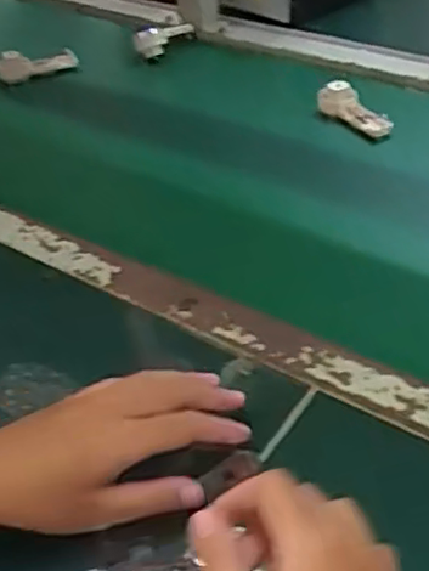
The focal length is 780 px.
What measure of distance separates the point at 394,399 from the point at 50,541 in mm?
228

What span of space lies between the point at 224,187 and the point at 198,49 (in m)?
0.281

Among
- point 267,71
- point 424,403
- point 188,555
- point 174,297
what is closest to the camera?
point 188,555

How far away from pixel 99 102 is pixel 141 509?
576 millimetres

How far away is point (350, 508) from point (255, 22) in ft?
2.417

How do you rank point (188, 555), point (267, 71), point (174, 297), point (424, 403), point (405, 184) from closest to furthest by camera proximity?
point (188, 555) → point (424, 403) → point (174, 297) → point (405, 184) → point (267, 71)

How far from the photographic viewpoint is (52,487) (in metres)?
0.418

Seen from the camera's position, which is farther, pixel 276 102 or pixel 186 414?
pixel 276 102

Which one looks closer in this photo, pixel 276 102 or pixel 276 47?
pixel 276 102

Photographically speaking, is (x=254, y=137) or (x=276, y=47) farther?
(x=276, y=47)

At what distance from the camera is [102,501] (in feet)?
1.407

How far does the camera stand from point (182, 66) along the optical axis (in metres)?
0.951

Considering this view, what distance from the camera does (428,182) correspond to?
2.365 feet

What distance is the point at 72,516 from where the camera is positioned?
425mm

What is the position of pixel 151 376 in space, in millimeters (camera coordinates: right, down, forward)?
(-38, 55, 483)

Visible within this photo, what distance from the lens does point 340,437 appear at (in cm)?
47.9

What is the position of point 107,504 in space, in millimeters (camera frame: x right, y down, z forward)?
(-58, 118, 430)

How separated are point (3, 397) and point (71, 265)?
14.2 cm

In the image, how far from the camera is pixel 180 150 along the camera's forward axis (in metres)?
0.819

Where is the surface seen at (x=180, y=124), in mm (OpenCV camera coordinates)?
(-37, -177, 850)

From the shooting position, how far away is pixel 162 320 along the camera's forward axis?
1.925 feet

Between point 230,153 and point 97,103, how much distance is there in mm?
193

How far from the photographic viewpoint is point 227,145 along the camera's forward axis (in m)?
0.808
